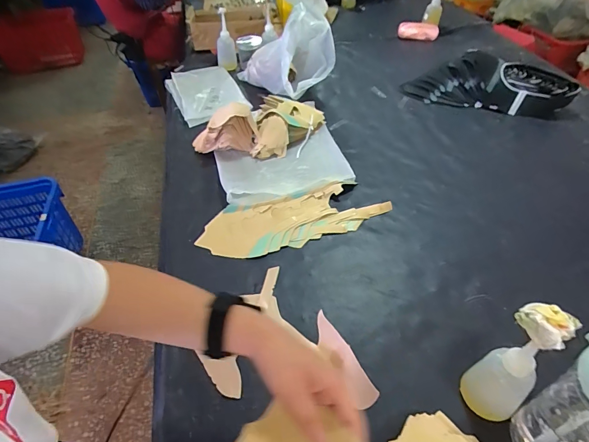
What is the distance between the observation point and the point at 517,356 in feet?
1.338

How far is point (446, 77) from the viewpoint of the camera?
1050mm

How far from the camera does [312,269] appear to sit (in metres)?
0.646

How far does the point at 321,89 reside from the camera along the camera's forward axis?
112.7 centimetres

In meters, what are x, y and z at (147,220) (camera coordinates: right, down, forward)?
(-0.733, -0.003, 1.774)

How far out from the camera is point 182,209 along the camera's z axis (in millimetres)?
786

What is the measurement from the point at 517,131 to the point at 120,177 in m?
1.969

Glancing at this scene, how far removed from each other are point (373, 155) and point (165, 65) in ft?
5.114

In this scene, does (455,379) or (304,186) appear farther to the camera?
(304,186)

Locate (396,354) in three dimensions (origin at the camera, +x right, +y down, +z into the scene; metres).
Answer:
(0.151, 0.199, 0.529)

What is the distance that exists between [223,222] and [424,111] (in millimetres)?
660

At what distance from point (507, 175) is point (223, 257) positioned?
635 mm

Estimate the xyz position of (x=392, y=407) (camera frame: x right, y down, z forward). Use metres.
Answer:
(0.130, 0.248, 0.471)

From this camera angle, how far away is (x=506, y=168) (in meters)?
0.794

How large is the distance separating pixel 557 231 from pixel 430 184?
0.823 ft

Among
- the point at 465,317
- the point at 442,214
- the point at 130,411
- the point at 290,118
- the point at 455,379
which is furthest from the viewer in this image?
the point at 130,411

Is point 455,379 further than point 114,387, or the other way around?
point 114,387

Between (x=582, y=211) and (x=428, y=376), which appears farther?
(x=582, y=211)

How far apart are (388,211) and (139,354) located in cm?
110.2

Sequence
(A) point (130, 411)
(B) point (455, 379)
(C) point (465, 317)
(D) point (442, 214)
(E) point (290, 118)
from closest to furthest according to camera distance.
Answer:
1. (B) point (455, 379)
2. (C) point (465, 317)
3. (D) point (442, 214)
4. (E) point (290, 118)
5. (A) point (130, 411)

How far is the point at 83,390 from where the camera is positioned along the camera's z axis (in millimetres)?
1251

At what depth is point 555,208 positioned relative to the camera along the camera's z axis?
0.714 metres

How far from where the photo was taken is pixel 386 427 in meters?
0.449
